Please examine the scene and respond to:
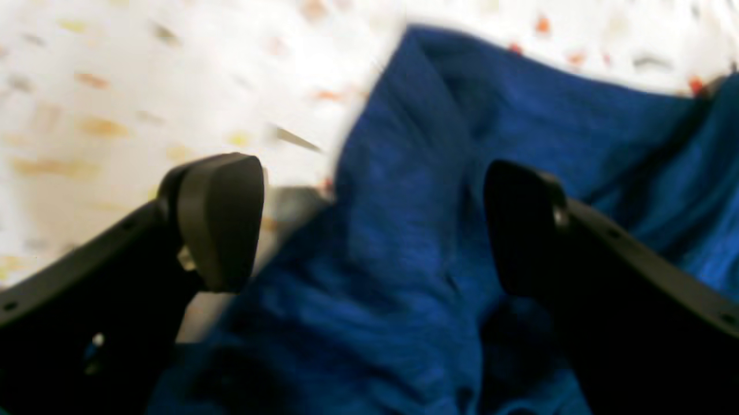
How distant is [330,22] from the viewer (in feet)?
0.411

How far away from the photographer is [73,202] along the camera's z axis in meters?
0.135

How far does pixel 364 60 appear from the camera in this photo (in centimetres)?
12.9

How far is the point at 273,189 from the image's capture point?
13.4 centimetres

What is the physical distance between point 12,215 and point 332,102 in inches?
5.80

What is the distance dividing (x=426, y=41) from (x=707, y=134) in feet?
0.410

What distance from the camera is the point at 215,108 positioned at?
129mm

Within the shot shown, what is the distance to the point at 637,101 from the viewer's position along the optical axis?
5.11 inches

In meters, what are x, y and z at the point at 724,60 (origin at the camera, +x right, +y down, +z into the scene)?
(0.148, -0.062, 0.129)

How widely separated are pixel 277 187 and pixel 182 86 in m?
0.055

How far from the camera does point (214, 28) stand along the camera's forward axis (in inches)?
4.92

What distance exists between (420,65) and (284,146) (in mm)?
65

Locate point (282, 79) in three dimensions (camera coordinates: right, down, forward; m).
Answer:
(-0.035, -0.052, 0.128)

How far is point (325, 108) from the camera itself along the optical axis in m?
0.130

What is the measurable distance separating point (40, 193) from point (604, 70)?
0.797ft

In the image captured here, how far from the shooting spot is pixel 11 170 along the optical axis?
5.14 inches

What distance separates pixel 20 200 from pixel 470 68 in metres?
0.199

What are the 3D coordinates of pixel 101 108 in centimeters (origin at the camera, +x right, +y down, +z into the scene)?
(-11.0, -4.1, 12.8)
